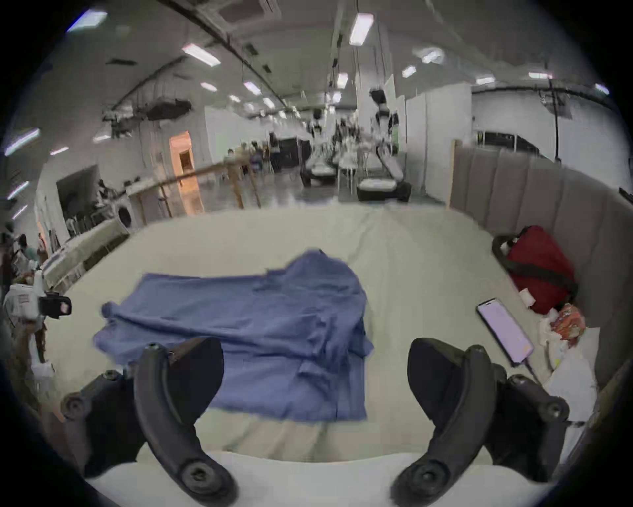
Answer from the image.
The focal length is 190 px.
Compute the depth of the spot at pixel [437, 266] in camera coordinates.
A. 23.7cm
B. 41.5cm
B
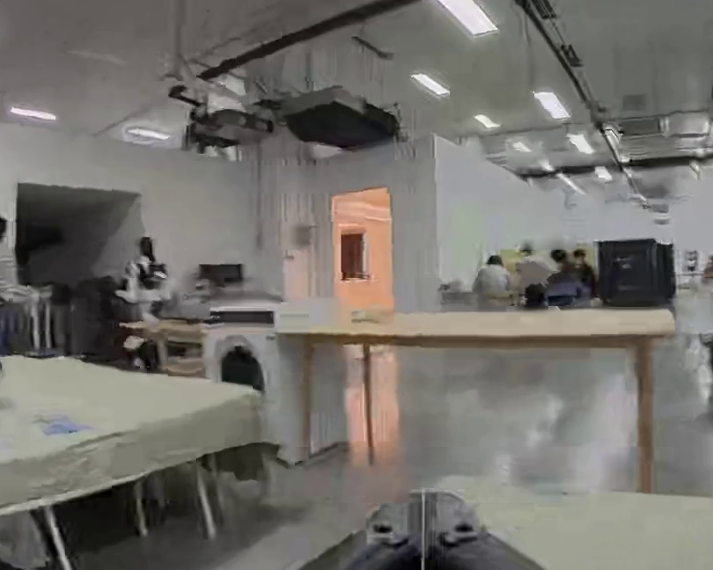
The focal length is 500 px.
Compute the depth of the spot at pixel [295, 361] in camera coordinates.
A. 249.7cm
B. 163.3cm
A
